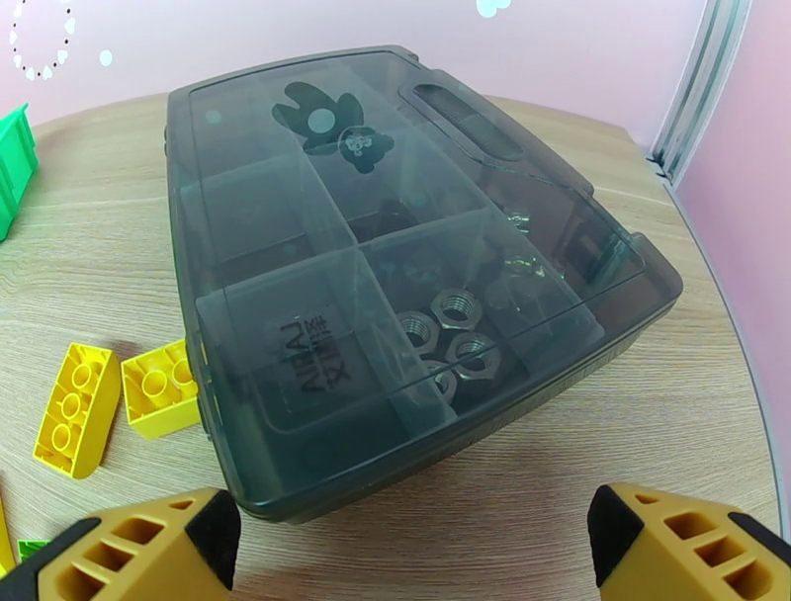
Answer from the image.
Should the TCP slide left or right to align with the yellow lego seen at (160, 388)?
Left
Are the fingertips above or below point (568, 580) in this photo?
Above
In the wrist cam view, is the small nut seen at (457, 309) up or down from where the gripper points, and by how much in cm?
Up 2.3 cm
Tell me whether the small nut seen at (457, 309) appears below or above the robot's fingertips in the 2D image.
Above
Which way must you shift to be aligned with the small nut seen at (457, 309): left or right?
Right
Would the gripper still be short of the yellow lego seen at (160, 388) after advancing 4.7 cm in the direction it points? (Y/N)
Y
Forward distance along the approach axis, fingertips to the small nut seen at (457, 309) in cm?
6.4 cm
